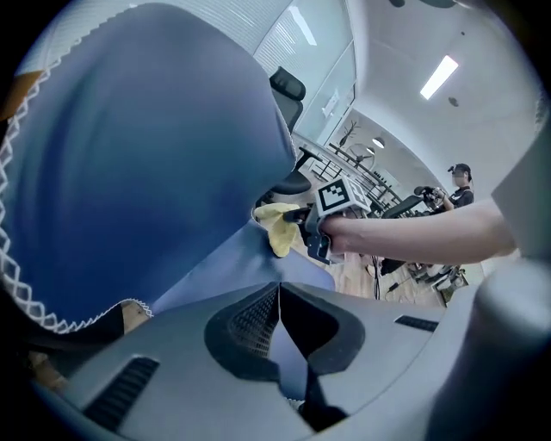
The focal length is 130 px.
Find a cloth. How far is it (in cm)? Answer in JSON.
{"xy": [281, 233], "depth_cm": 35.9}
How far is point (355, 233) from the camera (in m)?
0.186
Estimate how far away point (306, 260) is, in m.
0.422
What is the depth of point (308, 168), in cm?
348.1
